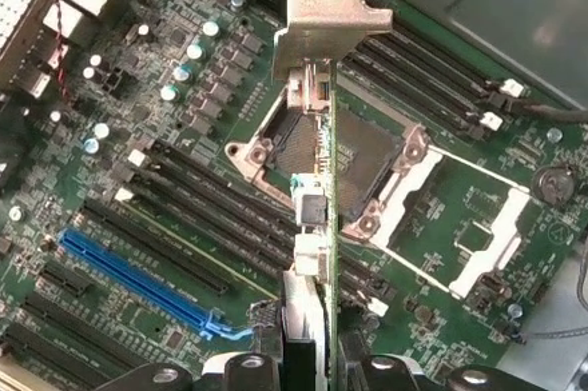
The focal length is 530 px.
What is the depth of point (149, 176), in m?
0.281
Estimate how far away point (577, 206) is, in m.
0.294
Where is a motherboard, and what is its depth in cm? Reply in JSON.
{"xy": [134, 246], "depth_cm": 28.3}
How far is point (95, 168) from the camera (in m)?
0.287
